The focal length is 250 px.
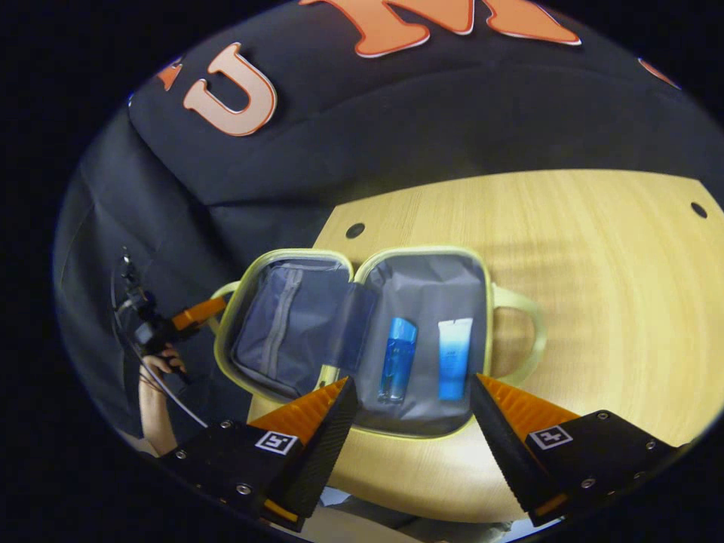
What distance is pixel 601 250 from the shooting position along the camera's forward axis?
24.6cm

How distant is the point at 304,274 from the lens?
0.51 meters

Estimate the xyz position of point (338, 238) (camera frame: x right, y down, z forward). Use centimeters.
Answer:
(-6.4, -9.8, 63.6)

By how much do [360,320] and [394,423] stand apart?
18.5 cm

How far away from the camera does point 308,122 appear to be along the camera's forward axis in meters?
0.40

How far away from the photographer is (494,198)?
43.0cm

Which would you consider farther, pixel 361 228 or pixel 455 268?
pixel 361 228

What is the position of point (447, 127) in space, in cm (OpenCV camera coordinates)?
(14.1, -30.3, 34.9)

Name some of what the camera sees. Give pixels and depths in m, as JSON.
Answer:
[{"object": "table", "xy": [600, 302], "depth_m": 0.214}, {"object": "tube", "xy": [453, 358], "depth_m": 0.270}, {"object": "suitcase", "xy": [362, 335], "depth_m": 0.370}, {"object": "bottle", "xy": [397, 358], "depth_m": 0.311}]

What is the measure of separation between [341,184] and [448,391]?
556 mm

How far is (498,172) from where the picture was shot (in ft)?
1.38

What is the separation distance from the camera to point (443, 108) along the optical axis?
1.018 feet

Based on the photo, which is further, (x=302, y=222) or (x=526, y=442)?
(x=302, y=222)

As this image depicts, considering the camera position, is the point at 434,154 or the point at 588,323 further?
the point at 434,154

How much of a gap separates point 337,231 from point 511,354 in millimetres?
541

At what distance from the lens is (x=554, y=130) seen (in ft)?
0.84

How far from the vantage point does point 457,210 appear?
469 mm

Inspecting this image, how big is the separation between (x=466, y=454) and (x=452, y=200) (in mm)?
539
